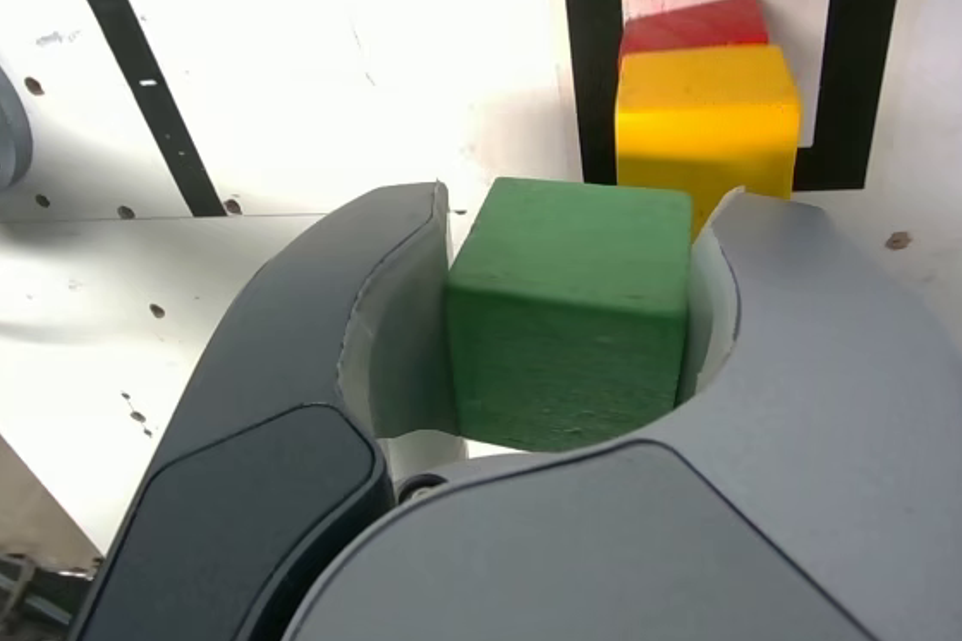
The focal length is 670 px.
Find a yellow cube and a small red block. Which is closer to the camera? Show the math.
Yellow cube: at (706, 117), depth ≈ 15.3 cm
Small red block: at (722, 23), depth ≈ 19.8 cm
Compare the depths: 15.3 < 19.8
Closer to the camera: yellow cube
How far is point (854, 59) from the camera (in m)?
0.210
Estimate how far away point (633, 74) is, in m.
0.175
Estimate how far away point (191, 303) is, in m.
0.366
